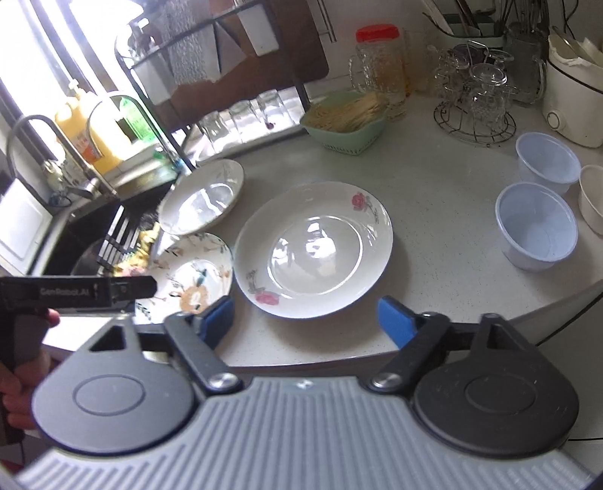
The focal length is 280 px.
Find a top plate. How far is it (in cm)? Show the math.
Pixel: (317, 245)
Opposite edges: (240, 288), (386, 212)
Span in pixels = √((386 - 240)² + (288 - 212)²) = 165 px
Physical span ≈ 20.0 cm
Distance from the camera = focal length · physical span / span in pixels = 280 · 20.0 / 165 = 33.9 cm
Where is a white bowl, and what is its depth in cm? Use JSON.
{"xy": [537, 223], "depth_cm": 27.6}
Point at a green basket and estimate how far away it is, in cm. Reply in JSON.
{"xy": [350, 143], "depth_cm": 42.8}
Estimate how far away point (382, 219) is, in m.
0.330
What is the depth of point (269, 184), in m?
0.486
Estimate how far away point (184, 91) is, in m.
0.508
